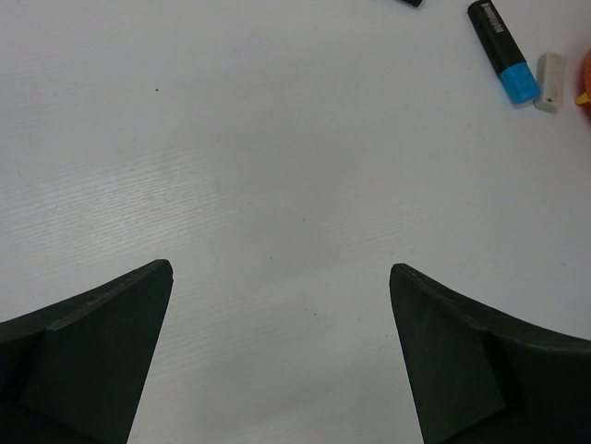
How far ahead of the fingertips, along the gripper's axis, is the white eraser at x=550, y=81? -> Still 0.233 meters.
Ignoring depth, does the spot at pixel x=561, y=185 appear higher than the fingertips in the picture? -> Yes.
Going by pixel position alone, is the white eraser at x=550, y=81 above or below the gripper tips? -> In the image, the white eraser at x=550, y=81 is above the gripper tips.
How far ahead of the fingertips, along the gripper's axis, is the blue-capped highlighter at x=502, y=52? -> Still 0.249 meters.
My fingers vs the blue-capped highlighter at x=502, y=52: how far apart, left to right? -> 0.197 meters right or so.
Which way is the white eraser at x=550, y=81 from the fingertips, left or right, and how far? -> It comes to 0.244 meters right.
